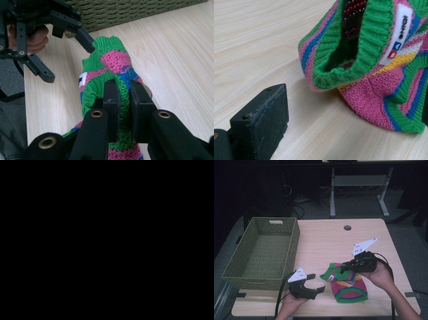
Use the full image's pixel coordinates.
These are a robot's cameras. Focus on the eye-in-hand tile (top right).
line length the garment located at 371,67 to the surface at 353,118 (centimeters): 8.8
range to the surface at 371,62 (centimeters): 10.7
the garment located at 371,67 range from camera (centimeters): 10.8
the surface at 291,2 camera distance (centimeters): 34.8
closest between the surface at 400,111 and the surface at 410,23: surface at 410,23
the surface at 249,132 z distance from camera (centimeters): 6.6
